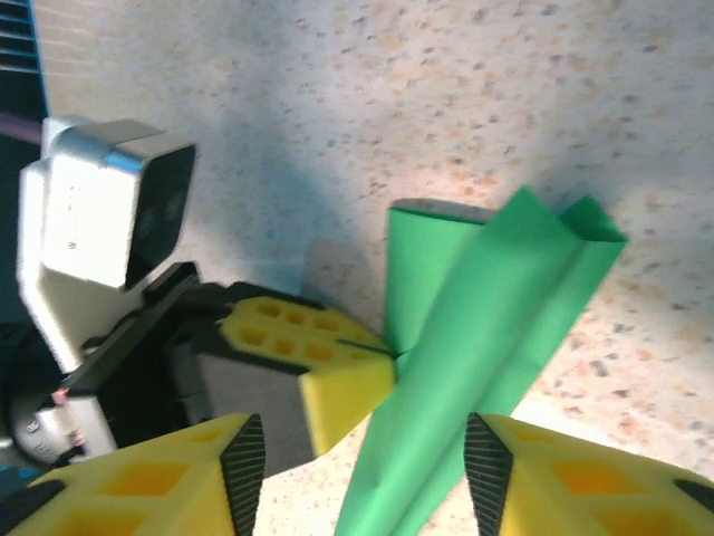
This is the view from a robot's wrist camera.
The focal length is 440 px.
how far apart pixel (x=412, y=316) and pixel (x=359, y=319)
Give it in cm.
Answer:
3.1 cm
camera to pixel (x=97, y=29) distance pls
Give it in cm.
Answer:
34.3 cm
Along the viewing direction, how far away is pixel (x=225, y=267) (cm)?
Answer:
25.6 cm
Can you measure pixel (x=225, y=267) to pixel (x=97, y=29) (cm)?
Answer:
24.6 cm
